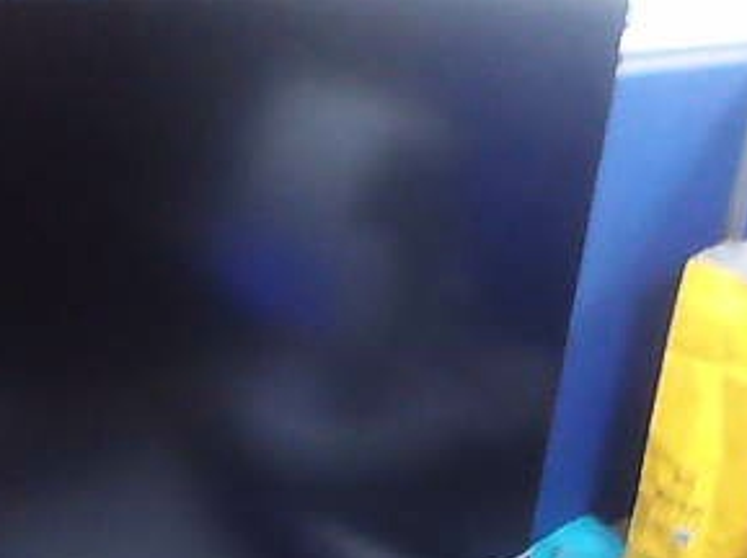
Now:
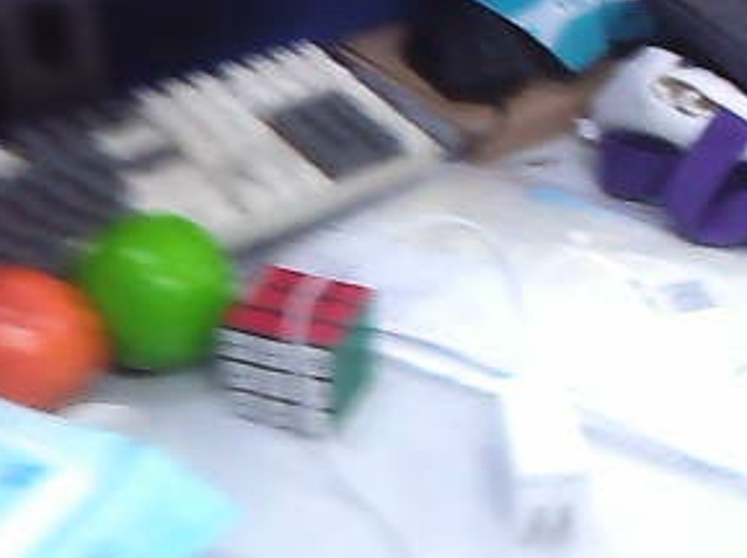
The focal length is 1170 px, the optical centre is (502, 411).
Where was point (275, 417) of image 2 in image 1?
out of view
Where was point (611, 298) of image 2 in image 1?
out of view
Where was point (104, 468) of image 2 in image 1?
out of view
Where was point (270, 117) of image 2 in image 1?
out of view
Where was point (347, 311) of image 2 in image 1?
out of view
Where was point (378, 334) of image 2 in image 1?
out of view
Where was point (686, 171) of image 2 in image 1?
out of view
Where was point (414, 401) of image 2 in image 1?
out of view
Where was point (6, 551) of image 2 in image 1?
out of view
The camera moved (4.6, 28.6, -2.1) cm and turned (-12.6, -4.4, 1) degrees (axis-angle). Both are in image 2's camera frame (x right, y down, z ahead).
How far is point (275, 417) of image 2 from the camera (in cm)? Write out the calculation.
Match in image 1: out of view, so can't triangulate
Estimated depth: about 59.3 cm
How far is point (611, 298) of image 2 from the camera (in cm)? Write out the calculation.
Match in image 1: out of view, so can't triangulate
Estimated depth: about 67.9 cm
